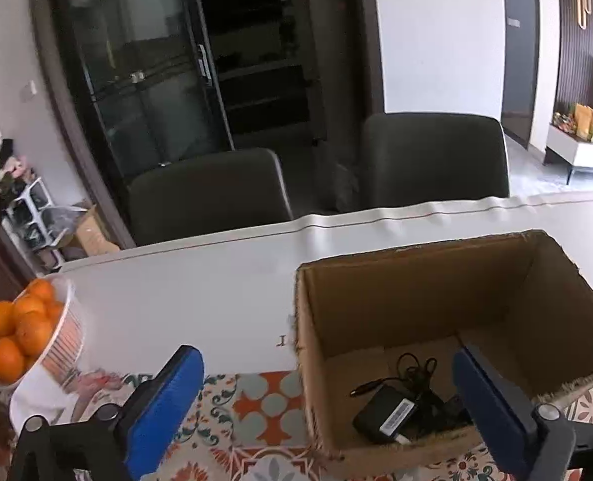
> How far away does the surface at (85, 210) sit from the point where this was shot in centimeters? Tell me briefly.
The depth is 145 centimeters.
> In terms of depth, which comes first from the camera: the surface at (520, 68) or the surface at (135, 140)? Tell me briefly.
The surface at (135, 140), I think.
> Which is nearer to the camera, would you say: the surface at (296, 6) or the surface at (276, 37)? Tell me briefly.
Looks like the surface at (296, 6).
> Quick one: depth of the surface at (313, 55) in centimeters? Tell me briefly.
Roughly 131 centimeters.
